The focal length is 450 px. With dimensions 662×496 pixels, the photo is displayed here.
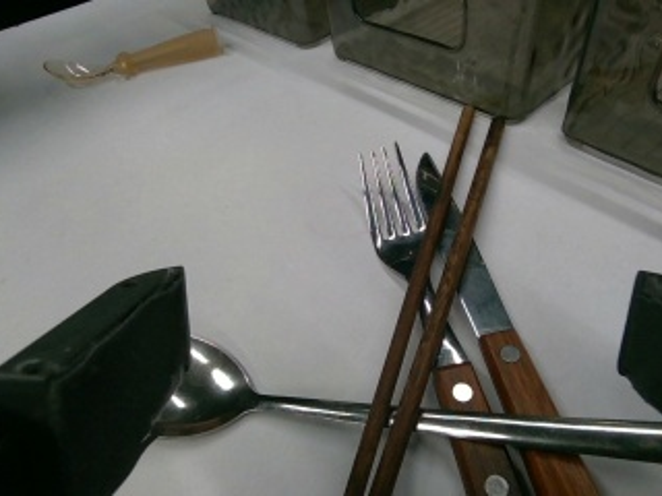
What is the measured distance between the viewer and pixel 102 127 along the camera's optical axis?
305mm

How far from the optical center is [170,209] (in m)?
0.232

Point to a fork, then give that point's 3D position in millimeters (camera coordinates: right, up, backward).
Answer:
(389, 211), at (27, 16, -200)

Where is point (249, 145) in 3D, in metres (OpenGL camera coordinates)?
(-0.046, 0.058, -0.258)

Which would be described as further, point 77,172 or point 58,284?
point 77,172

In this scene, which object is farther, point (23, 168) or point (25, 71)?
point (25, 71)

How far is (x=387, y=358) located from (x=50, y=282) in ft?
0.533

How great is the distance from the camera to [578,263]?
0.165 meters

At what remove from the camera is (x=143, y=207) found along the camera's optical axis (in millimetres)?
237

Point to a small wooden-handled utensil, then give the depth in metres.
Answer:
(141, 60), 0.344 metres

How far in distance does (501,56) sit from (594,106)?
0.048m

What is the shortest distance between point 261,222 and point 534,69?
0.490 ft

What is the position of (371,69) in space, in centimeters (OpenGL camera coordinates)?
(2.7, 11.7, -29.2)

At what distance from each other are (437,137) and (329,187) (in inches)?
2.50

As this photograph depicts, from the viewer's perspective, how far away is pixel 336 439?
13.9cm

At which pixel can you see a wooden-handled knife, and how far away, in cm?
(483, 311), 15.2 cm

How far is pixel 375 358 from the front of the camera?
0.154 meters

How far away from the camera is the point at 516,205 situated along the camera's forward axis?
0.190m

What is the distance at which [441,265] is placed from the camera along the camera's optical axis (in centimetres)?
17.2

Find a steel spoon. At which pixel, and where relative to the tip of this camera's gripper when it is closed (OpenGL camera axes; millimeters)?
(334, 412), offset (-14, -44, -27)
